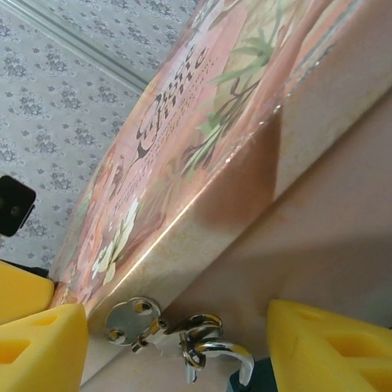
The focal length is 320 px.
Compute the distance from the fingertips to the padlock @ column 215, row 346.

0.014 meters.

